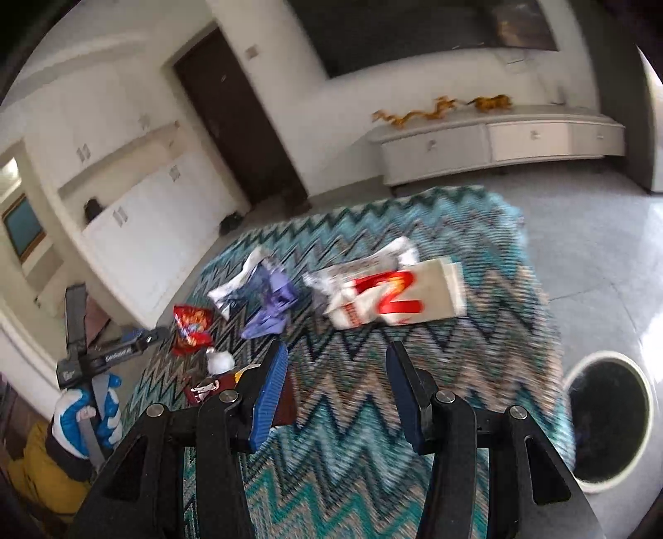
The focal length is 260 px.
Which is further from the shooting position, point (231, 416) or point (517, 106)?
point (517, 106)

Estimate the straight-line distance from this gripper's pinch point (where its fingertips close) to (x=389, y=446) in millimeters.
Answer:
105

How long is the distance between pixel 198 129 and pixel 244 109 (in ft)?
1.885

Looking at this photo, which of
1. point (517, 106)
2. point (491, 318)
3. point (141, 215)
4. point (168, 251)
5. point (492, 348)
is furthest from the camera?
point (168, 251)

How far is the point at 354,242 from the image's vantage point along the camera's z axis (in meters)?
0.390

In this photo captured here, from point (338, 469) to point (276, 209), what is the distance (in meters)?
2.252

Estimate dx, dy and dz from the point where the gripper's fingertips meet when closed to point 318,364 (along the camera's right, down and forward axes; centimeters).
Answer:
(-1.9, 4.7, 12.2)

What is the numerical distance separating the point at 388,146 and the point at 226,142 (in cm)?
184.9

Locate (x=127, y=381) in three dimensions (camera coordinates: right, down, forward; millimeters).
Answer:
(-1561, 740, 1322)

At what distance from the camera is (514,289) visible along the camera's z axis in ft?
0.698

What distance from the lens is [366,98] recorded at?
121.5 centimetres

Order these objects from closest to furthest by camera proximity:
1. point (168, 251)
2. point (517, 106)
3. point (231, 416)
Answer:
point (231, 416)
point (517, 106)
point (168, 251)

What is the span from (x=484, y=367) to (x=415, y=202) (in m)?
0.302

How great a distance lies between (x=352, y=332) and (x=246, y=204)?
2.695 meters

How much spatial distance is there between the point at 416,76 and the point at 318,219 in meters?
1.295

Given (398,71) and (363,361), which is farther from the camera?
(398,71)

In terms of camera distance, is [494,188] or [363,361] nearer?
[363,361]

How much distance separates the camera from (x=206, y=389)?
231 millimetres

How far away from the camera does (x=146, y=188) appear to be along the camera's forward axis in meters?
1.589

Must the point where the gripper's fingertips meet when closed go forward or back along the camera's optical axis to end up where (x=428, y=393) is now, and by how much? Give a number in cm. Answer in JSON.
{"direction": "back", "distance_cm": 5.1}

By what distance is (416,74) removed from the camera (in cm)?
105.1

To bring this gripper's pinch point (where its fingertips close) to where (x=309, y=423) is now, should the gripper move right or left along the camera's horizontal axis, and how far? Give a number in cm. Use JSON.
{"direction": "left", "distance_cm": 2.6}

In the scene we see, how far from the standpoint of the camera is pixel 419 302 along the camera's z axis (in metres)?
0.235

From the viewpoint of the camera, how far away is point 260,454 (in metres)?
0.194

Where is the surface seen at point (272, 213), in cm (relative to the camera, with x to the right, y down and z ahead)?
(-56.1, -60.7, 215.8)

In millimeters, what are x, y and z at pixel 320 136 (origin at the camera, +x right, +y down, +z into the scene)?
(-101, -947, 1469)

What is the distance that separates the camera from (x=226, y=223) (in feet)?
7.725
